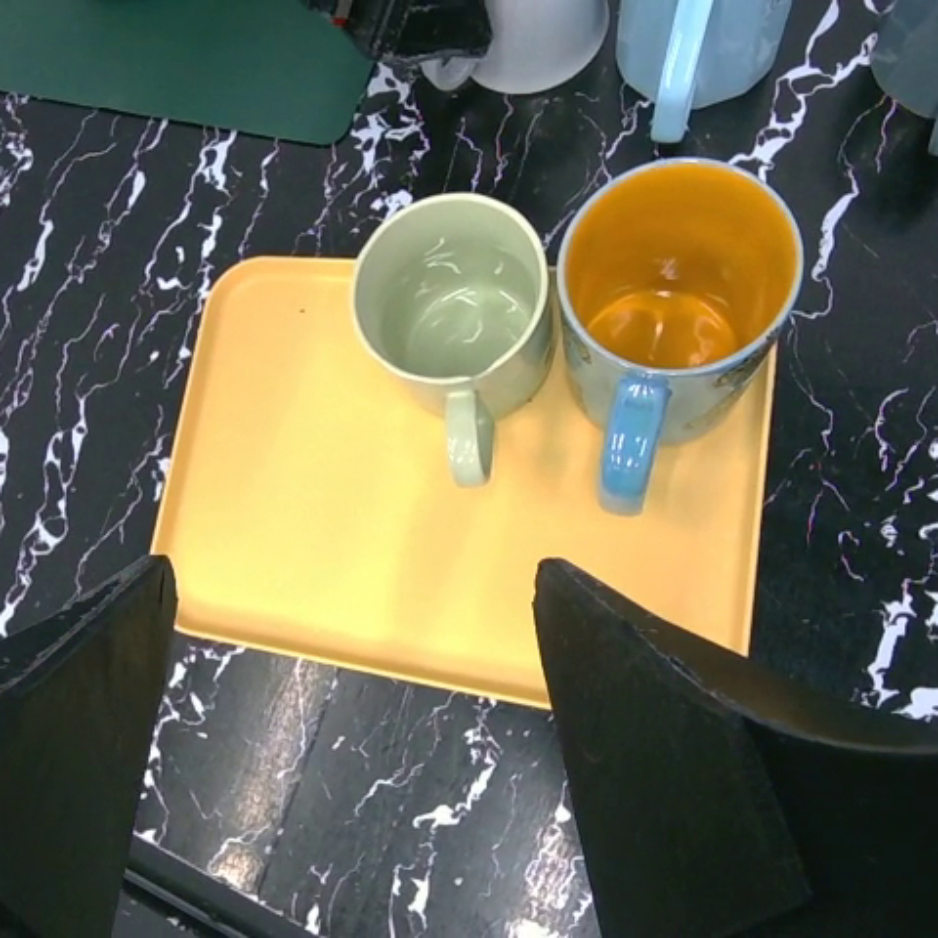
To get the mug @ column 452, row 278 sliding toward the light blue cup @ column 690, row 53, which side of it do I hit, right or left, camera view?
left
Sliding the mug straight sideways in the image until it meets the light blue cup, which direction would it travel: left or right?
right
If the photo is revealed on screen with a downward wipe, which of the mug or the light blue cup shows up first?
the light blue cup
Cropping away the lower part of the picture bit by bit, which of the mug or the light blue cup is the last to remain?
the light blue cup
